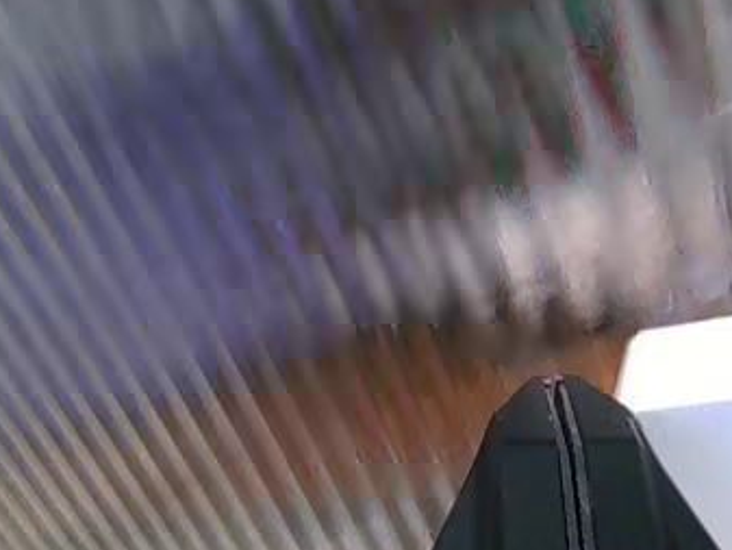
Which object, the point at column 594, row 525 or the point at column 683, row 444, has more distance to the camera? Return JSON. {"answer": "point at column 683, row 444"}
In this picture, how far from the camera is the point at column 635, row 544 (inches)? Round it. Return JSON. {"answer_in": 3}
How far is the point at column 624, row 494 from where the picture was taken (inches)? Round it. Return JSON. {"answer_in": 3}
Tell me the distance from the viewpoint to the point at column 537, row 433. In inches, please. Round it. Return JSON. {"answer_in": 3}
